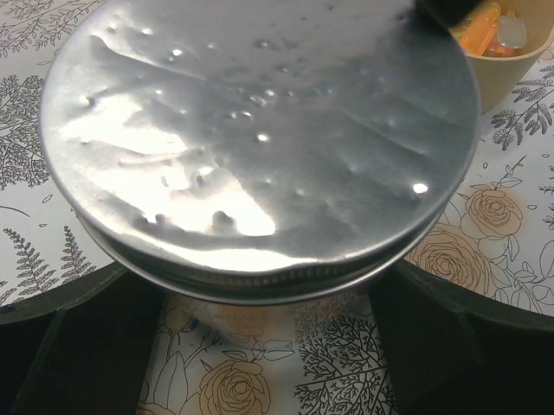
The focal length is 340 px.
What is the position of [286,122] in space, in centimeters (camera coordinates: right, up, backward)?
(0.3, 1.6, -6.1)

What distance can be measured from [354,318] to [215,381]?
0.195 feet

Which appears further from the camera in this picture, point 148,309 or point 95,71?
point 148,309

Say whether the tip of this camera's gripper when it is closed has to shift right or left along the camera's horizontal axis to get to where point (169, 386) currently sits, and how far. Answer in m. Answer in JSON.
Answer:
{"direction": "left", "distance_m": 0.036}

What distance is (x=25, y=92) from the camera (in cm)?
19.7

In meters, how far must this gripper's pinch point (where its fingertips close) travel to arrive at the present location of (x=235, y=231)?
0.097

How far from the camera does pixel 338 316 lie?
0.137m

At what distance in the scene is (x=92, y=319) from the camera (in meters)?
0.081

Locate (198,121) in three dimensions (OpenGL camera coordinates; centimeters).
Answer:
(-1.3, 1.6, -6.0)

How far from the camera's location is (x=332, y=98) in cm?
6.3

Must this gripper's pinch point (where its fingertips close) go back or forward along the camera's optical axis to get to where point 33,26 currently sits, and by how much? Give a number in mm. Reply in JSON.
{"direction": "forward", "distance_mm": 75}

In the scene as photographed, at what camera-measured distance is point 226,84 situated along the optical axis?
0.208ft

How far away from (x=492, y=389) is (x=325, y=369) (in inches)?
2.87

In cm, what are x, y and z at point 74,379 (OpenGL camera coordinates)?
(-4.4, -3.8, -7.5)

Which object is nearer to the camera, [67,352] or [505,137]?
[67,352]

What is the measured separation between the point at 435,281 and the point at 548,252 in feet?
0.302

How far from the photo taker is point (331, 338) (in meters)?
0.133

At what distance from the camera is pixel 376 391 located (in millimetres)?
125

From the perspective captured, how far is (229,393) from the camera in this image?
0.125m

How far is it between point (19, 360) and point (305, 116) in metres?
0.066

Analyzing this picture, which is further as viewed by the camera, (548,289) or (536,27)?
(536,27)

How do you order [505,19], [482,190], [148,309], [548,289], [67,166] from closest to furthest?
1. [67,166]
2. [148,309]
3. [548,289]
4. [482,190]
5. [505,19]

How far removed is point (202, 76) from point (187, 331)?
0.342 feet

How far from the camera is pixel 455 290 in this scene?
0.300 ft

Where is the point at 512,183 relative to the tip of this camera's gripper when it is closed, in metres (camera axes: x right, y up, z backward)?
(0.122, 0.031, -0.017)

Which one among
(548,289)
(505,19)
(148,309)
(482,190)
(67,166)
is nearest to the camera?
(67,166)
